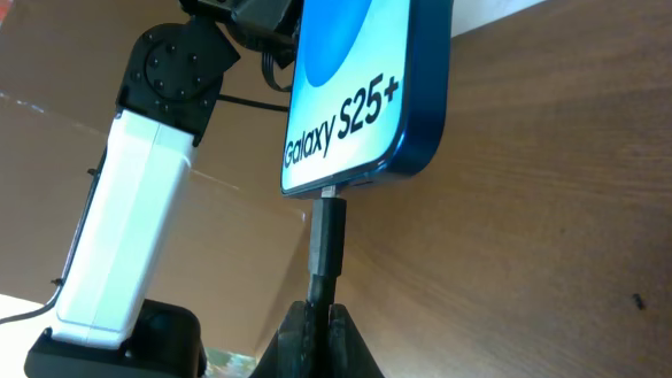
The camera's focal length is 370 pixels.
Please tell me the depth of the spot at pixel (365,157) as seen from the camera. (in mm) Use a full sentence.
From the lens, the spot at pixel (365,157) is about 75mm away.
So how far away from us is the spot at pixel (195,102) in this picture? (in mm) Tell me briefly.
The depth of the spot at pixel (195,102) is 248mm.
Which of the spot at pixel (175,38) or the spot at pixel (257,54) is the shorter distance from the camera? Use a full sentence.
Comparing the spot at pixel (175,38) and the spot at pixel (257,54), the smaller distance from the camera belongs to the spot at pixel (175,38).
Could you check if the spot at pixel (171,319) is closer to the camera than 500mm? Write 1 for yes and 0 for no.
1
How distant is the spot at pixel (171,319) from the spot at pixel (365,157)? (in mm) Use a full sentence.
The spot at pixel (171,319) lies at a distance from the spot at pixel (365,157) of about 336mm.
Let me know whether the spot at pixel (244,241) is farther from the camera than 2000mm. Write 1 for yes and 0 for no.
0
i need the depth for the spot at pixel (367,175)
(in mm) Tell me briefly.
The spot at pixel (367,175) sits 75mm from the camera.
